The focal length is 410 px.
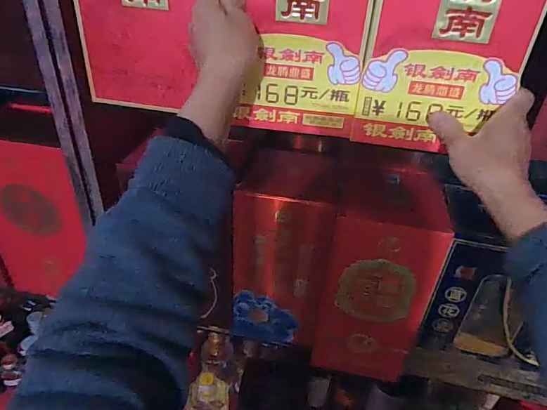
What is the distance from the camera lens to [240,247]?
1.864ft

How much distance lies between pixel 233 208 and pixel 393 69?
0.853 feet

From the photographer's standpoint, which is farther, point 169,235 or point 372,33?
point 372,33

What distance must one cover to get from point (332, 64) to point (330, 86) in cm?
2.0

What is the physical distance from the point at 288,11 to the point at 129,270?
26.5 centimetres

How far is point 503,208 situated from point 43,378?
350mm

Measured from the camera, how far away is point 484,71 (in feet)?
1.192

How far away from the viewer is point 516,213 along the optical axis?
1.063 ft

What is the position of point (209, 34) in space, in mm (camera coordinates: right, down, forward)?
(-53, -141, 336)

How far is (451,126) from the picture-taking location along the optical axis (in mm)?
386

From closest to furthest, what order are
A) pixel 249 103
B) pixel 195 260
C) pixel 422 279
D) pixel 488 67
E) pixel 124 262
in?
1. pixel 124 262
2. pixel 195 260
3. pixel 488 67
4. pixel 249 103
5. pixel 422 279

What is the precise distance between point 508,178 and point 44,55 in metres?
0.479

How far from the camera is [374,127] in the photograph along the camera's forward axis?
0.410 metres

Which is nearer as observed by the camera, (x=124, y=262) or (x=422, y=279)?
(x=124, y=262)

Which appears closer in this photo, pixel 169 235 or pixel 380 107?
pixel 169 235

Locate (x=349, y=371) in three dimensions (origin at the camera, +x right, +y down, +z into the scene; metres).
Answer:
(0.111, 0.243, 0.594)

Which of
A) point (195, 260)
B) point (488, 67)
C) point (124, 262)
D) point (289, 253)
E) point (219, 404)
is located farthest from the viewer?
point (219, 404)

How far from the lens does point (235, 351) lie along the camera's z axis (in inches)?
34.36

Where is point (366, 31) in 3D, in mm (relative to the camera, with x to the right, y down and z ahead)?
(84, -158, 369)

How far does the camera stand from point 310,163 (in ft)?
1.824

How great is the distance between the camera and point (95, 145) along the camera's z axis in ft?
1.637

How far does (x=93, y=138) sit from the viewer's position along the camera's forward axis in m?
0.494

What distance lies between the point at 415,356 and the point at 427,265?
0.187 m
